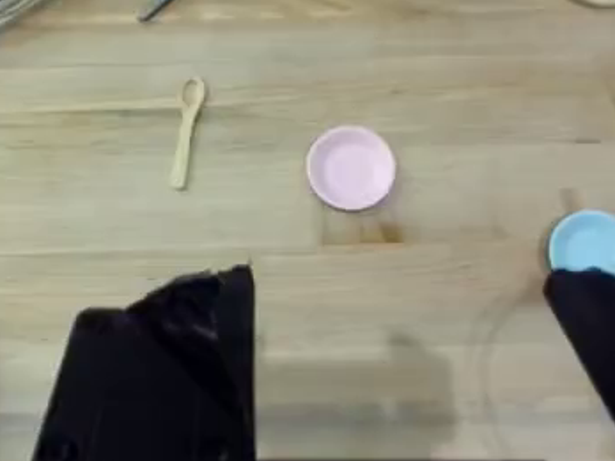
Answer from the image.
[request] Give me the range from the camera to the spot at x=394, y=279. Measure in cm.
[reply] Around 57.6 cm.
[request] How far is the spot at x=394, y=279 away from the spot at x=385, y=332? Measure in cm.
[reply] Around 4.7 cm.
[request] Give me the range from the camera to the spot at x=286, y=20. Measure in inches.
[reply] Around 24.9 in.
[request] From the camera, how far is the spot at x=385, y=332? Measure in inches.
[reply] Around 22.2 in.
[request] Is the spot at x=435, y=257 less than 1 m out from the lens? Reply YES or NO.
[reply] YES.
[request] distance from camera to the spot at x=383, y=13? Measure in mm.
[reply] Around 640 mm.
